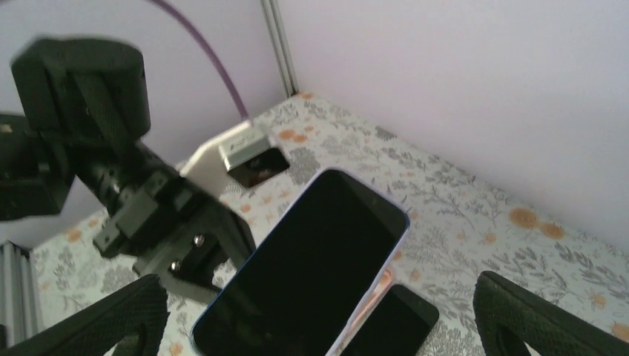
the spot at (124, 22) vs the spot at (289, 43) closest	the spot at (124, 22)
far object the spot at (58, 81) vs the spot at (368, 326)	the spot at (368, 326)
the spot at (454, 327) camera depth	404 millimeters
